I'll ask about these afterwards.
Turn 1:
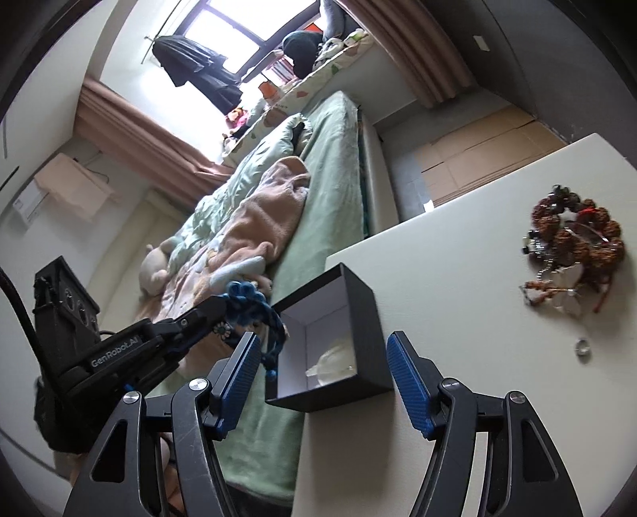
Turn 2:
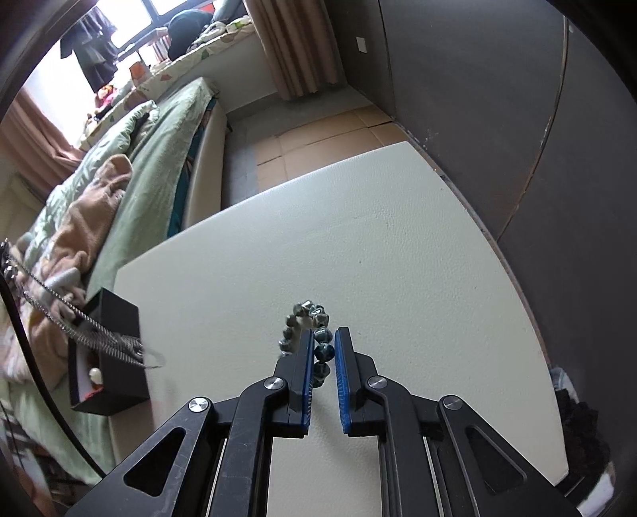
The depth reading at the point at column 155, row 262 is 26 cm.
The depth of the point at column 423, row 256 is 18 cm.
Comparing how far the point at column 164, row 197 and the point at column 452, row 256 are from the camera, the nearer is the point at column 452, row 256.
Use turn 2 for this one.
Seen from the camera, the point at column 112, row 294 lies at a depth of 20 cm.
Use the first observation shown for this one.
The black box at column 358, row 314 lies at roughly 20 cm from the camera.
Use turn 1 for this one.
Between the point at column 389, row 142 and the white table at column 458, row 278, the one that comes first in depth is the white table at column 458, row 278.
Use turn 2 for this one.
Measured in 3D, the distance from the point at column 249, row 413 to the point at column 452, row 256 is 17 cm.
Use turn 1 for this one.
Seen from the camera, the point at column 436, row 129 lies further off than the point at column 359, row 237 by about 61 cm.
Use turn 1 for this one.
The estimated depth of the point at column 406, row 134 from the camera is 128 cm.
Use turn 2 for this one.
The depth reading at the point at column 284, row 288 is 20 cm.
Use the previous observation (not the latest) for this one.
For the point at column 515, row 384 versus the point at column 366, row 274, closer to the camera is the point at column 515, row 384.
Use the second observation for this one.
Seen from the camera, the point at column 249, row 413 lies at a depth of 6 cm.
